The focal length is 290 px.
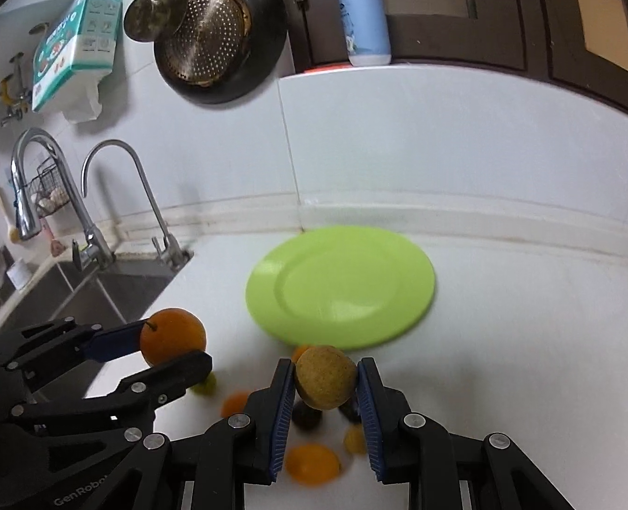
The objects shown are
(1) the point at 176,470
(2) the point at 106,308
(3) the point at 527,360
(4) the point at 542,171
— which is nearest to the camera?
(1) the point at 176,470

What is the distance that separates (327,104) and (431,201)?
0.199 metres

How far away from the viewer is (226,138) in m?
0.418

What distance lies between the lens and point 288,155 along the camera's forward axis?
41.2 cm

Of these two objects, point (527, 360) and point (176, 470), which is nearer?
point (176, 470)

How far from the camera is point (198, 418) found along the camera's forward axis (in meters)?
0.213

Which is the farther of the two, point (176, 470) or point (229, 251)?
point (229, 251)

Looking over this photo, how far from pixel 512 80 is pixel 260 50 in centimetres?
32.1

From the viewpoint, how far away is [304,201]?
0.450 metres

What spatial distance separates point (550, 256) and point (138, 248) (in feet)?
2.539

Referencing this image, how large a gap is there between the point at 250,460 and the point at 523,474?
6.9cm

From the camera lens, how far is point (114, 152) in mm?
483

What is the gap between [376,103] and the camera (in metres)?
0.334

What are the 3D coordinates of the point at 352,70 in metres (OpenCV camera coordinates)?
(0.046, -0.242, 0.316)

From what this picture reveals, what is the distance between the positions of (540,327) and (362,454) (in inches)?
9.00

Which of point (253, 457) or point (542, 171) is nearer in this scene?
point (253, 457)

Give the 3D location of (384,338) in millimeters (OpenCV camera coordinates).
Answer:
(62, 73, 240)

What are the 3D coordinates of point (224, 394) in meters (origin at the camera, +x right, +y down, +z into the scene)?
(-0.084, 0.126, 0.234)

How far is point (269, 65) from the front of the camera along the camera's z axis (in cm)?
32.3

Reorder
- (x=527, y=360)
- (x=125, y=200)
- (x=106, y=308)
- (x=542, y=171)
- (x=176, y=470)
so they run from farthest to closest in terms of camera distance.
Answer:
(x=125, y=200)
(x=106, y=308)
(x=542, y=171)
(x=527, y=360)
(x=176, y=470)

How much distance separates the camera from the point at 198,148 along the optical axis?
440 millimetres

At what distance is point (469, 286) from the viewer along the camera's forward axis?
0.300 metres

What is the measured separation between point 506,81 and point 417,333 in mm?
336
